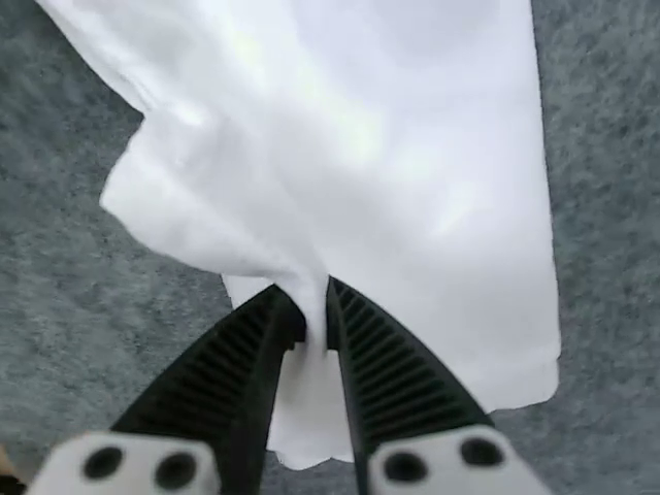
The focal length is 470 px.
depth to the surface at column 71, row 67 (meters)	0.149
est. distance the surface at column 476, row 189 to the surface at column 71, row 67 (meters)	0.141
the surface at column 607, row 312 to the surface at column 109, row 171 dist (meters)	0.202
the surface at column 293, row 153 distance to camera (meters)	0.160
